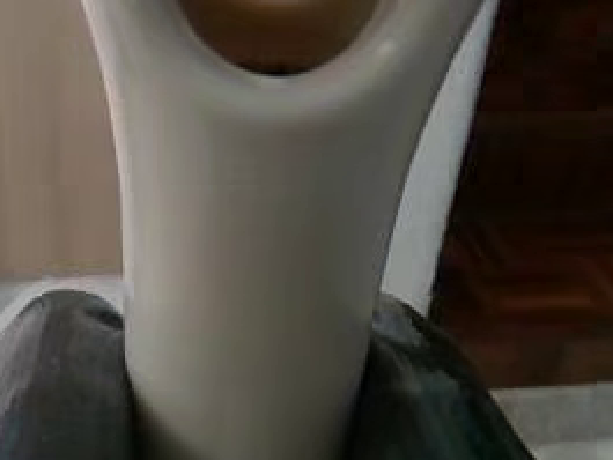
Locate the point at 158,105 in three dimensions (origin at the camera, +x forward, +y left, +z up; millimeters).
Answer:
(63, 10, 8)

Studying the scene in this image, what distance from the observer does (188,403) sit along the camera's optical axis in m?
0.074

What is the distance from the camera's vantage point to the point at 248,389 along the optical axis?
0.073 m

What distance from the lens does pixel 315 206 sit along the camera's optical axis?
6.6cm

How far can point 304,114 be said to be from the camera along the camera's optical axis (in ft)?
0.204

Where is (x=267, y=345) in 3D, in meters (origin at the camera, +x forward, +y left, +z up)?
(0.071, 0.003, -0.009)

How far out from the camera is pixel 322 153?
6.4cm

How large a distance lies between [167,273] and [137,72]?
16 millimetres

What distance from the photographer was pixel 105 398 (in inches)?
2.87

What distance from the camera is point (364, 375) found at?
0.277 feet

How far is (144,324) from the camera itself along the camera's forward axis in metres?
0.074

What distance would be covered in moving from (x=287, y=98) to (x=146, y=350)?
24mm

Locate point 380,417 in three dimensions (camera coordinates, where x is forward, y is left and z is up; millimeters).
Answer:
(79, -6, -15)

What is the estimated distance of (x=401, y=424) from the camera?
0.248 feet
